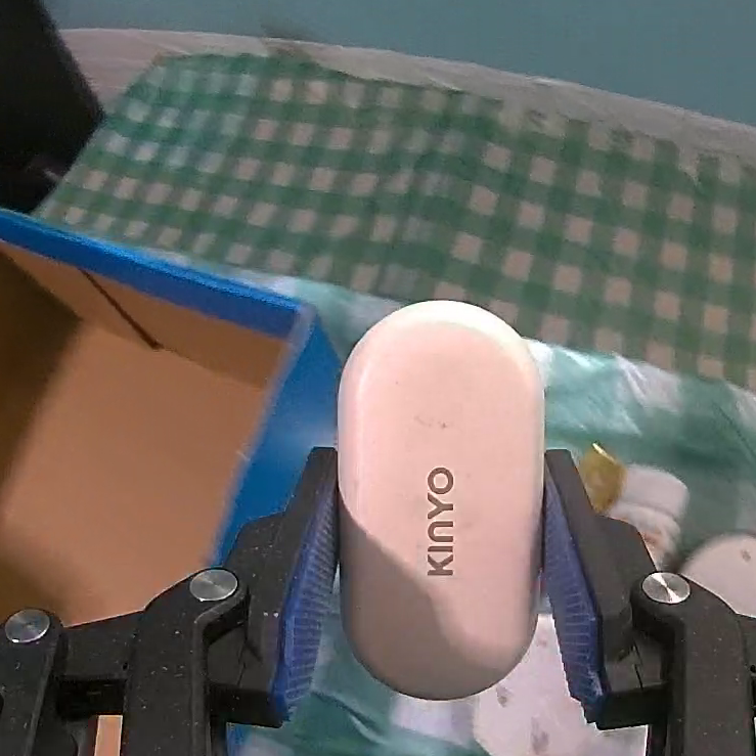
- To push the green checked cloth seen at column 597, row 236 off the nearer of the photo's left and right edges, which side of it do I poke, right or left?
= left
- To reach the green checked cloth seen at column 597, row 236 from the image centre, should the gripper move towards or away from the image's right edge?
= towards
